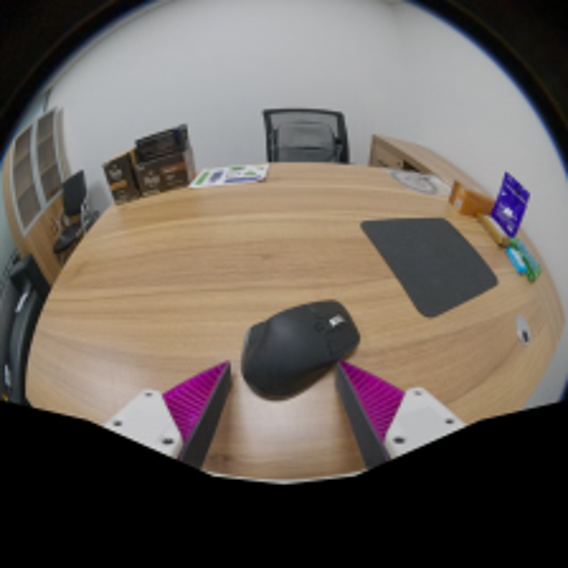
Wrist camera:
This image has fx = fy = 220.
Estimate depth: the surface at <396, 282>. 10.8 in
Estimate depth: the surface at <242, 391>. 7.4 in
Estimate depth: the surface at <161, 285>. 10.9 in
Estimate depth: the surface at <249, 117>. 50.3 in
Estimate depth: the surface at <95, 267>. 12.1 in
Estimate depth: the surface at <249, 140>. 56.0 in
